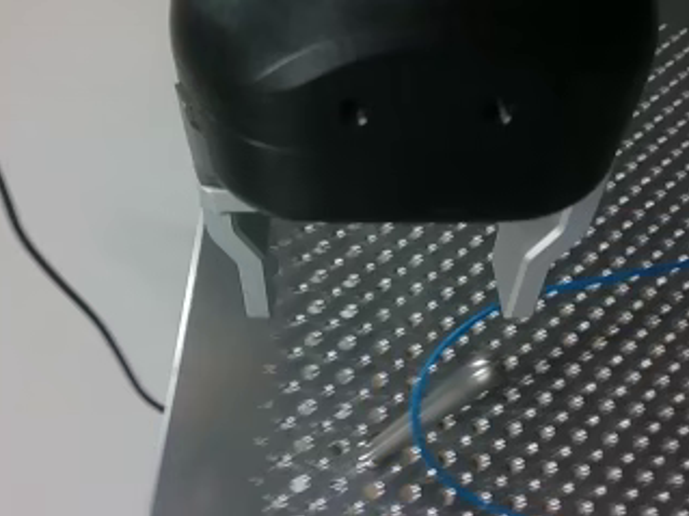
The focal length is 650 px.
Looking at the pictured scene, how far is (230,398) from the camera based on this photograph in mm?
350

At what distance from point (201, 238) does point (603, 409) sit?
0.263 m

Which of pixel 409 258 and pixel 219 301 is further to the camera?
pixel 409 258

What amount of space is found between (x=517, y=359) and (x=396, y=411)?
0.085 metres

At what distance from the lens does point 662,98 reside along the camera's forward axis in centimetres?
52.1

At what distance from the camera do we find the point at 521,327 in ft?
1.331

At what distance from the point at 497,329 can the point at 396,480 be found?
0.374 ft

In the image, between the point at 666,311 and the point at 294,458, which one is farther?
the point at 666,311

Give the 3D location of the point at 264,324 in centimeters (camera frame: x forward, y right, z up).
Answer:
(37.2, -4.6, -3.8)

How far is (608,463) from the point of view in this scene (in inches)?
14.92

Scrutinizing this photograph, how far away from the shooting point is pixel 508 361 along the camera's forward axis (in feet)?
1.295

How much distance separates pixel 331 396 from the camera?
1.184 feet

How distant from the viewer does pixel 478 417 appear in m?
0.374

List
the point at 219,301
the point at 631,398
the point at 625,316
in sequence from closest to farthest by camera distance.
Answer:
the point at 219,301 → the point at 631,398 → the point at 625,316

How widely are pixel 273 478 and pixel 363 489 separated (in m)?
0.048

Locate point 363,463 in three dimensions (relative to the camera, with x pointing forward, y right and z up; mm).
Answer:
(347, 10, -109)

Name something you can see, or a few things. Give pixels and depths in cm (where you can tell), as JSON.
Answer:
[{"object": "slim metal post", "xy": [452, 394], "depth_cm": 23.6}, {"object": "cable", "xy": [424, 378]}]

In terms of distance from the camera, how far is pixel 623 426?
0.396m
